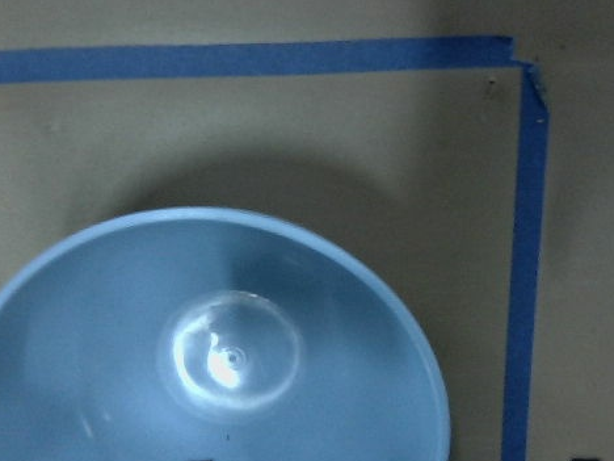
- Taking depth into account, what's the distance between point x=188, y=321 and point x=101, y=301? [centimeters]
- about 3.0 cm
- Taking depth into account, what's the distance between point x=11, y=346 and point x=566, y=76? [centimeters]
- about 18.7 cm
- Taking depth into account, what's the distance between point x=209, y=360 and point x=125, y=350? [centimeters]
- about 2.8 cm
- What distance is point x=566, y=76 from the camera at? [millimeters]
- about 191 mm
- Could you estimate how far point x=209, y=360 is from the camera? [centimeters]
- about 21.4 cm
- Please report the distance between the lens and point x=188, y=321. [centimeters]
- about 21.0 cm
